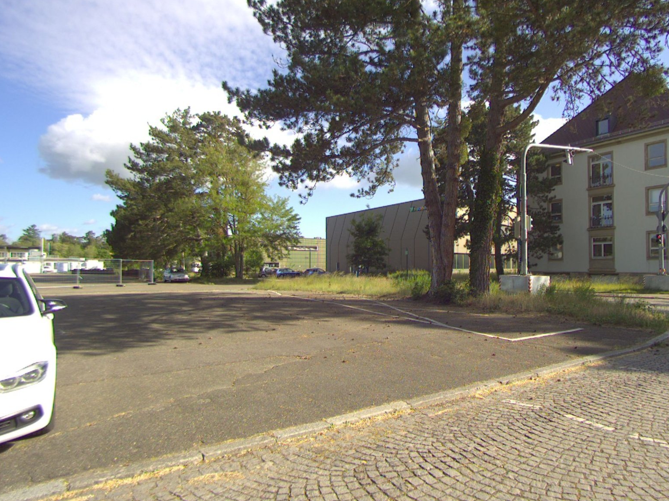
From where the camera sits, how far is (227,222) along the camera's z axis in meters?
43.3

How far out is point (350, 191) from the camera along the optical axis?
21.0 m

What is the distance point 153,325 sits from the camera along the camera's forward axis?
30.1 feet

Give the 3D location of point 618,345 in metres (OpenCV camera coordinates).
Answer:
(5.24, 1.68, 7.71)

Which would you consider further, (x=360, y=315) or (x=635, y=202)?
(x=635, y=202)

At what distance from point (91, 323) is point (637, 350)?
35.5 ft

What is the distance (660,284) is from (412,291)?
730 inches

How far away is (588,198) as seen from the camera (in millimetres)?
37873

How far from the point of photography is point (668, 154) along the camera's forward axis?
3266 cm

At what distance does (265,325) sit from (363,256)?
35.2 m

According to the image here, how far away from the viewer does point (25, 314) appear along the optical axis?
4.42 meters

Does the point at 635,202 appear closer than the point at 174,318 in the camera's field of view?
No

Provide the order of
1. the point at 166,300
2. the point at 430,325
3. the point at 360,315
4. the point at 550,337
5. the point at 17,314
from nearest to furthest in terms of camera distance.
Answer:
1. the point at 17,314
2. the point at 550,337
3. the point at 430,325
4. the point at 360,315
5. the point at 166,300

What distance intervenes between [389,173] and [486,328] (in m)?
12.8

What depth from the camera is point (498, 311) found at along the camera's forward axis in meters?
12.0

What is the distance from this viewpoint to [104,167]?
4442cm

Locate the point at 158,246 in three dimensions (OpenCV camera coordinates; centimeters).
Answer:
(-1805, -43, 4433)

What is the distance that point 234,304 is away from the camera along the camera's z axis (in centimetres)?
1281

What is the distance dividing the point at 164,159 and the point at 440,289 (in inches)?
1551

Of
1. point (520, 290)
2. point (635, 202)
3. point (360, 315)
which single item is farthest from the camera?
point (635, 202)

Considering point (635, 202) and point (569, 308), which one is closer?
point (569, 308)

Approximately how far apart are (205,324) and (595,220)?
38266 millimetres

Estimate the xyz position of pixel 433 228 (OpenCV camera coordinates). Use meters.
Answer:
(3.65, -0.76, 15.64)
